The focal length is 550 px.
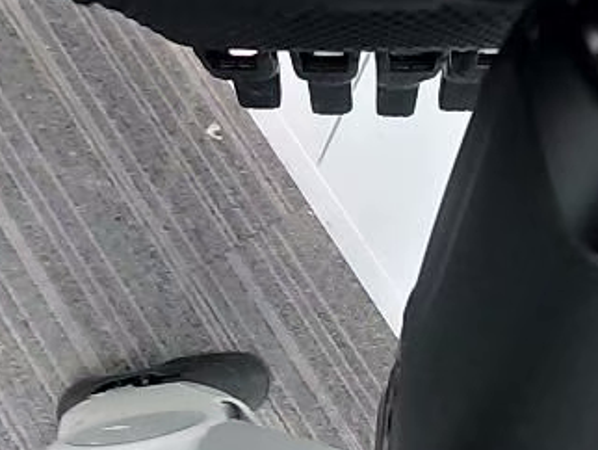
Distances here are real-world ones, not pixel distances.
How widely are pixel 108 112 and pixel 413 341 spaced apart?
0.622 m

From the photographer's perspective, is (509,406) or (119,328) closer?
(509,406)

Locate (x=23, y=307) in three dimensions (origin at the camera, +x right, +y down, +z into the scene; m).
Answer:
(-0.269, 0.080, 0.577)

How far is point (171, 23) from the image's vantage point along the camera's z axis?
0.234 ft

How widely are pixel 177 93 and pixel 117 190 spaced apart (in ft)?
0.428

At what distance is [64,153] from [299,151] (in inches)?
10.09

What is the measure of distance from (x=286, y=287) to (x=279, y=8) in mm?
562

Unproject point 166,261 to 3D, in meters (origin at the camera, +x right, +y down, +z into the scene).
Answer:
(-0.139, 0.037, 0.604)

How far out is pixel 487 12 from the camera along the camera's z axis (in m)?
0.061

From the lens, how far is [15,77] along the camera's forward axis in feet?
2.064

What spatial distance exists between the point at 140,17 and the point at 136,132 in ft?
1.931

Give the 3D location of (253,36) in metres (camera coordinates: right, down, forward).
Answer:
(-0.006, -0.027, 0.079)

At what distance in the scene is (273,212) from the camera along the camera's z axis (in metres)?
0.632

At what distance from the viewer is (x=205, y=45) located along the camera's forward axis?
0.272 feet

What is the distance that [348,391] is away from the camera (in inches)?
23.82

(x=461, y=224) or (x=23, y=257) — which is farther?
(x=23, y=257)

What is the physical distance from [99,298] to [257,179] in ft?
0.673

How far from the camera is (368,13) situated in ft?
0.216

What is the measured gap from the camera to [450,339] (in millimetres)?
60

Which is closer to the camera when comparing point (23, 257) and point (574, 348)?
point (574, 348)

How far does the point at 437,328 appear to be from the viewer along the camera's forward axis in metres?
0.063
